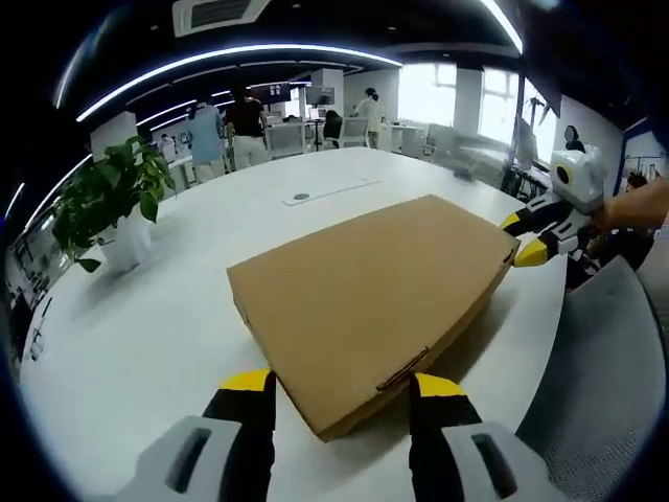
Q1. Which sits further from the lens, the white round worktop @ <157, 314> or the point at <184, 345>?
A1. The white round worktop @ <157, 314>.

Q2. how far away is the point at <474, 326> from the camera in this shot
A2. Roughly 232 millimetres.

Q3. which one is more distant the point at <309, 163> or the point at <508, 409>
A3. The point at <309, 163>.

Q4. How far back from the lens is the point at <483, 217>?
A4. Roughly 461 millimetres.

Q5. So how far away from us is the point at <249, 344> in this picture?
A5. Roughly 223 millimetres.

